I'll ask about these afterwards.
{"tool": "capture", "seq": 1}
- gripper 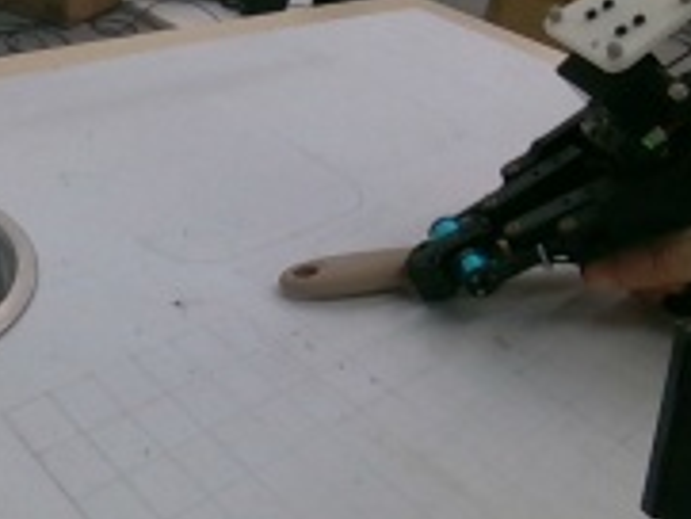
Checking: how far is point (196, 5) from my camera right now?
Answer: 251.6cm.
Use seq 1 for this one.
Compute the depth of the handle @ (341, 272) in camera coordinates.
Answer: 38.7cm.
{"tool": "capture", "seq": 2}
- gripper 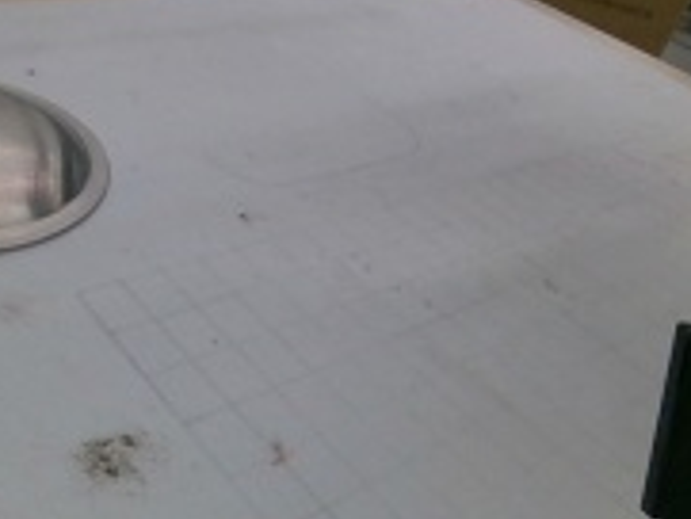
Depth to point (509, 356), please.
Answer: 35.7cm.
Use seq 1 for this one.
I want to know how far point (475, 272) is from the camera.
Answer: 38.0cm.
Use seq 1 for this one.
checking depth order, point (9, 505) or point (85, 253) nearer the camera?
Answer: Point (9, 505).
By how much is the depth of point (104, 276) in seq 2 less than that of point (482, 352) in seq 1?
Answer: 7.0cm.
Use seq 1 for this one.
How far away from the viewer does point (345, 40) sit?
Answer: 70.3cm.
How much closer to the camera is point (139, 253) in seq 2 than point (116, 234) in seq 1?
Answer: 6.0cm.
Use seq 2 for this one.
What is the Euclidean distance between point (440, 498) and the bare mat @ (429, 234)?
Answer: 16.5cm.
